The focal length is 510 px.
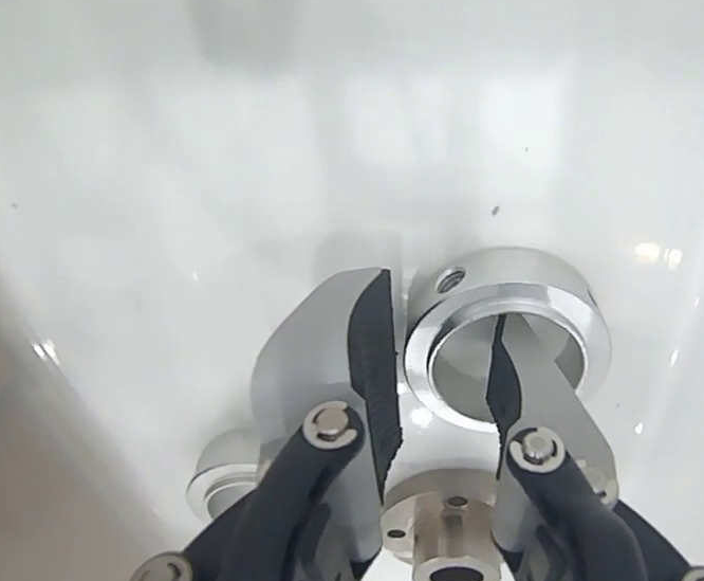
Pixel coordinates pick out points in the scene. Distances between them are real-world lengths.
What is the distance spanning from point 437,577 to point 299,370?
11.0 centimetres

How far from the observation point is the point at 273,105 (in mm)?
101

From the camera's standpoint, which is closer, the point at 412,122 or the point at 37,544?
the point at 412,122

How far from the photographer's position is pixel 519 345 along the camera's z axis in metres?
0.11

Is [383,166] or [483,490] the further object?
[483,490]

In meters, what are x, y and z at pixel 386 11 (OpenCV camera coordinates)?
(0.006, -0.048, 0.089)

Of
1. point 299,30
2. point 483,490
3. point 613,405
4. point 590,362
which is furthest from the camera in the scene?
point 483,490

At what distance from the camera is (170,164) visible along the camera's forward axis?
0.365 feet

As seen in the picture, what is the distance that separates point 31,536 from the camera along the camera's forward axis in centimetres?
15.2

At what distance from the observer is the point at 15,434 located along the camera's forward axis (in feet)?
0.49

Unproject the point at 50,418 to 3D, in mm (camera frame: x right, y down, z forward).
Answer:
(-89, 38, 158)

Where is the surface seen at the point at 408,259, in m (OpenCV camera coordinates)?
(0.013, -0.007, 0.116)

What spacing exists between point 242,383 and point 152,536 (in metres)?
0.10

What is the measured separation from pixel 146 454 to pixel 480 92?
0.15 m

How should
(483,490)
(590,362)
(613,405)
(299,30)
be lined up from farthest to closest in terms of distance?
(483,490) > (613,405) > (590,362) > (299,30)

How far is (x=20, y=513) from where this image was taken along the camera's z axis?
0.15 m

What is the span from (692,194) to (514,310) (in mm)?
45

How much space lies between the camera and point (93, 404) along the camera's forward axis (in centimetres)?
15.9

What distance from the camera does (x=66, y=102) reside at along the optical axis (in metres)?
0.11

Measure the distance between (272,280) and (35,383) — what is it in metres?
0.08

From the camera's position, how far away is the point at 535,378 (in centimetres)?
9.9
